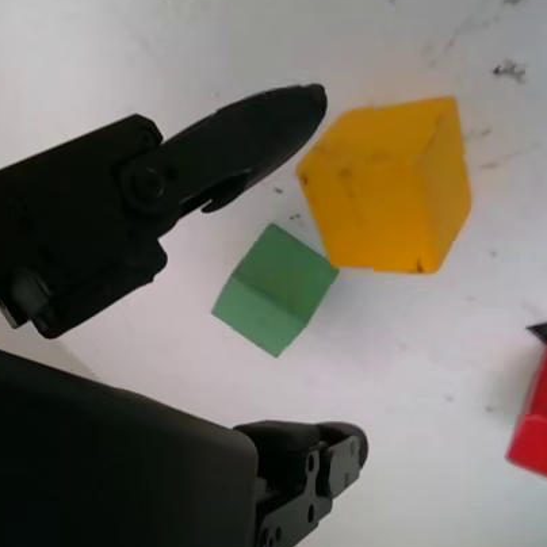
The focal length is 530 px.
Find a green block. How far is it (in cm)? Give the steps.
Pixel: (275, 290)
Endpoints: (243, 335), (307, 245)
Size in pixels = sqrt((307 - 243)^2 + (335 - 245)^2) = 110 px
Physical size: about 6.3 cm
Distance from the camera = focal length * physical size / size in pixels = 530 * 6.3 / 110 = 30.4 cm
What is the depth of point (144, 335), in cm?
53.0
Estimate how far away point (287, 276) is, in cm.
29.4
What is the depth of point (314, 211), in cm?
21.2
